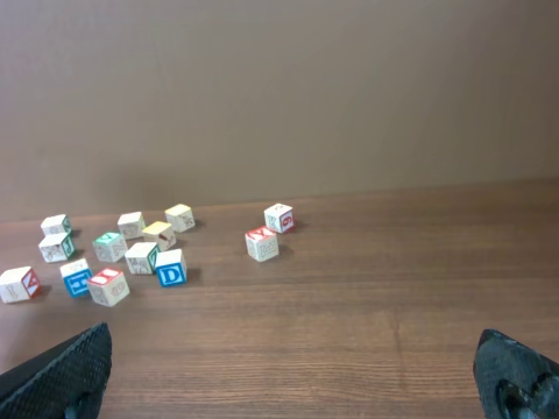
Suppose the blue-marked cube at (171, 262) gets packed so it sits right over the pale block at (262, 242). In the photo, does the blue-marked cube at (171, 262) move right or left?
=> Right.
With pixel x growing to the right, is the x of the pale block at (262, 242) minus the x of the blue-marked cube at (171, 262) negative or positive?
=> Positive.
